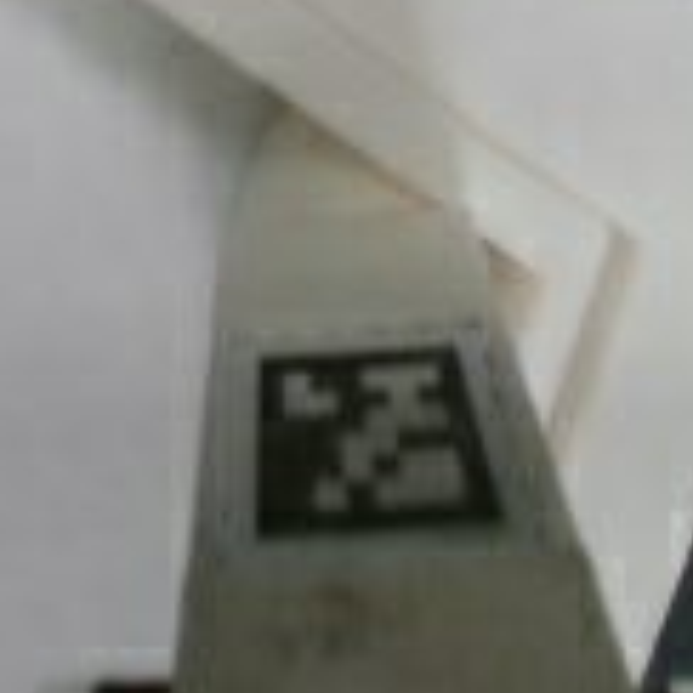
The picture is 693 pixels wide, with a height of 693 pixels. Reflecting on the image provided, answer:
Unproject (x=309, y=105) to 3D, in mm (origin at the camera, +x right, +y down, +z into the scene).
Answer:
(-4, -16, 106)

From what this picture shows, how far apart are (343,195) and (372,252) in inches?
0.43

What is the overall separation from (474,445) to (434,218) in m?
0.033

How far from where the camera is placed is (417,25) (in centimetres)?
10.5

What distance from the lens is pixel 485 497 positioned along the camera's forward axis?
0.077 metres

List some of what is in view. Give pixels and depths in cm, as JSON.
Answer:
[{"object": "leg", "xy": [377, 502], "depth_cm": 7.6}]

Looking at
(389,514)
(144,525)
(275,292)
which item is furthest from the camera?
(144,525)

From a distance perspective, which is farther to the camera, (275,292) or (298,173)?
(298,173)

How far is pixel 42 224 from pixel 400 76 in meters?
0.059

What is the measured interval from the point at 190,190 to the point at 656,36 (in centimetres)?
6.6

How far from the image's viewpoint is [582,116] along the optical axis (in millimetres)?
110

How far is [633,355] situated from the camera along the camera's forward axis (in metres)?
0.118

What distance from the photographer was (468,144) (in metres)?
0.109

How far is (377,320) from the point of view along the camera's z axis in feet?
0.313

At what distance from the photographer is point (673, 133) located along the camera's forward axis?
11.1 centimetres

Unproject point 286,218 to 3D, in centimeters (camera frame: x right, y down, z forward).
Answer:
(-0.7, -0.9, 11.1)

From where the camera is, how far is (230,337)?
0.094 meters

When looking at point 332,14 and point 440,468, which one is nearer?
point 440,468
